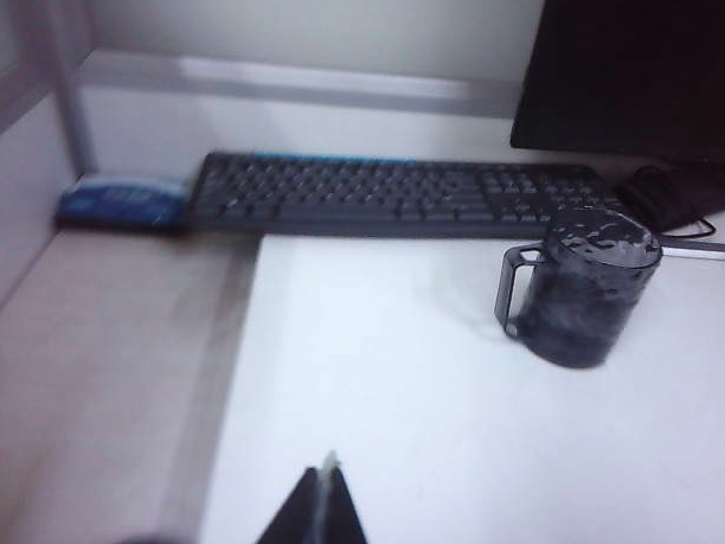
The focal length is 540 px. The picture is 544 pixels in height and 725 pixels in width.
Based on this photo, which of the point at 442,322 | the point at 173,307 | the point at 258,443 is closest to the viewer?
the point at 258,443

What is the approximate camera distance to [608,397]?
37.8 centimetres

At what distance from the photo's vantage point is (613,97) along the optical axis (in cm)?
48.7

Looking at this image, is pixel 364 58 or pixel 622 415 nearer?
pixel 622 415

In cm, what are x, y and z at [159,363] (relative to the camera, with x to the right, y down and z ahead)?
(-16.3, 7.3, 43.8)

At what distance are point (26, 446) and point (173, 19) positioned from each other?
0.412 m

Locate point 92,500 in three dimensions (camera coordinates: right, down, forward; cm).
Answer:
(-16.9, 14.4, 34.5)

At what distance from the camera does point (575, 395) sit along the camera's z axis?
378 mm

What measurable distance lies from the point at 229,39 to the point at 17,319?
33.3 centimetres

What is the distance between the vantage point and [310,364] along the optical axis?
38.3 cm

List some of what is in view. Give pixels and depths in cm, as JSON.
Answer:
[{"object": "cup", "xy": [579, 289], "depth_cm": 37.1}, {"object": "keyboard", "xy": [393, 196], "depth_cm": 53.6}]

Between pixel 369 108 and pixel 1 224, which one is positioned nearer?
pixel 1 224

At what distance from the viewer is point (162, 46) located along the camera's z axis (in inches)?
22.12

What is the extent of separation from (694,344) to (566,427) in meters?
0.157

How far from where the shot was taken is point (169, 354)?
1.463ft

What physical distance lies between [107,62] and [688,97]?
55.7cm

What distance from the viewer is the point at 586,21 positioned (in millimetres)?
446

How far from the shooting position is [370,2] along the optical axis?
21.35 inches
